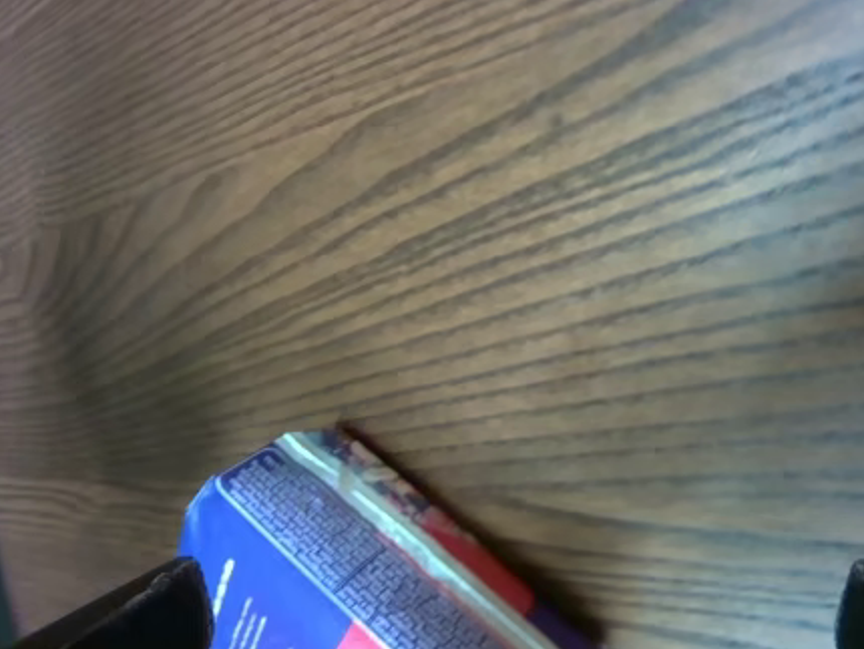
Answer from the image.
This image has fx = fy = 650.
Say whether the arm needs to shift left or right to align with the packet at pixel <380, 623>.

left

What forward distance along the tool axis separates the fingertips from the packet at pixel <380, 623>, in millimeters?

approx. 48 mm

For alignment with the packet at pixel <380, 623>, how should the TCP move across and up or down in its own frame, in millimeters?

left by 35 mm, down by 57 mm

